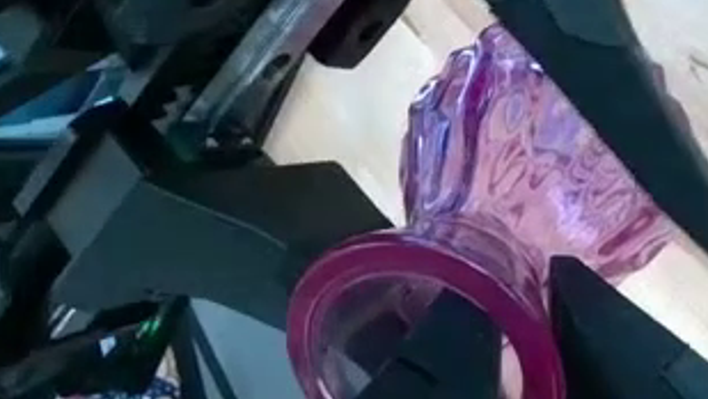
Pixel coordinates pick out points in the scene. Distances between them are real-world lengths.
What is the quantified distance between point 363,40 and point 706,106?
0.680ft

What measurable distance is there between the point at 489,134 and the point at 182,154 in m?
0.053

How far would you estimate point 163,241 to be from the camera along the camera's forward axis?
0.123 m

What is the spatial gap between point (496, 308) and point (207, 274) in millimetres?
57

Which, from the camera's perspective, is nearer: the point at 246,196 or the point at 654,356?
the point at 654,356

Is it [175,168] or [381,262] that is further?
[175,168]

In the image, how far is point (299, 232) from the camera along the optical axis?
129 mm

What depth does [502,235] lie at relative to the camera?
0.109 metres

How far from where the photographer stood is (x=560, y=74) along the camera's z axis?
102 mm

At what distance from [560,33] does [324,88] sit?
1.357 ft

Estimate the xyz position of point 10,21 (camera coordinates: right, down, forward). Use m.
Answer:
(-0.052, -0.027, 0.120)

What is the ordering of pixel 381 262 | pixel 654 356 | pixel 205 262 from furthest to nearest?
pixel 205 262
pixel 381 262
pixel 654 356

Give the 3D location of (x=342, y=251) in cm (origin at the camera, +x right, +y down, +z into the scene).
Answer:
(-0.1, 0.7, 10.0)

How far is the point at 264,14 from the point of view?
0.128m

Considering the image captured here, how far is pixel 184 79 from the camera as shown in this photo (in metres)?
0.131

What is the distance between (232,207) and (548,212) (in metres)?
0.052

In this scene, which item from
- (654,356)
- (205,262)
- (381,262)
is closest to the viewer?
(654,356)

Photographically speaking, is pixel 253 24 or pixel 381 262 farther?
pixel 253 24

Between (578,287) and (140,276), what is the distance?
2.79 inches

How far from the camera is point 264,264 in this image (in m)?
0.125

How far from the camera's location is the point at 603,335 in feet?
0.254

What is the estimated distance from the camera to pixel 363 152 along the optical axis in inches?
18.86

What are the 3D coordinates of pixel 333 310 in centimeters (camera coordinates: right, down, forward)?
(-0.2, 1.5, 10.5)
